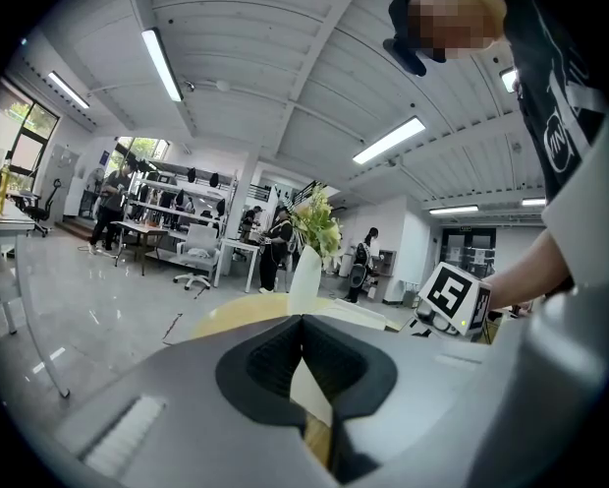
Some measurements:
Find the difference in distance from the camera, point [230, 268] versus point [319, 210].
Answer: around 282 centimetres
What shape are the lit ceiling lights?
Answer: They are long, narrow rectangles.
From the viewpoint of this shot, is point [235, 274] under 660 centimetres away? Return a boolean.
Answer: true
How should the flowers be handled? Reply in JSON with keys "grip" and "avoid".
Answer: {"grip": "hold gently by the stems", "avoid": "squeezing or crushing the blooms"}
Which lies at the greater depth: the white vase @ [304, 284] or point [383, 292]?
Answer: point [383, 292]
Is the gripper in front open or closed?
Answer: The black gripper fingers look closed, with their tips meeting.
